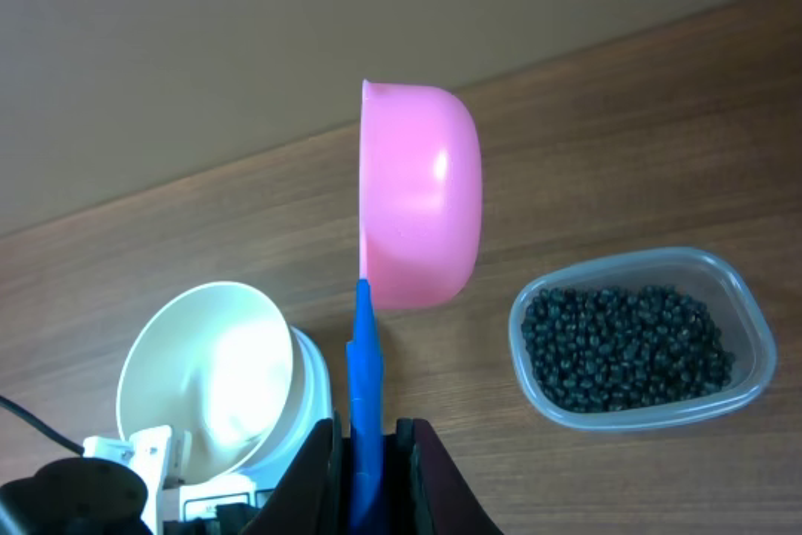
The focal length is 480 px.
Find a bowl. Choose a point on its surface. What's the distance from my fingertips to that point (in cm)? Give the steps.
Where the fingertips would meet: pixel (374, 443), depth ≈ 9.5 cm
Bowl: pixel (685, 268), depth ≈ 35.4 cm
Ahead = object depth - fingertip depth = 35.4 - 9.5 = 25.9 cm
Right of the fingertips ≈ 23.0 cm
Down from the fingertips ≈ -3.4 cm
Distance = sqrt(ahead^2 + right^2 + down^2) = sqrt(25.9^2 + 23.0^2 + (-3.4)^2) = 34.8 cm
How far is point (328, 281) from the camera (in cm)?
51.9
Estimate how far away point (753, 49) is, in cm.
47.9
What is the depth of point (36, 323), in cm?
63.6
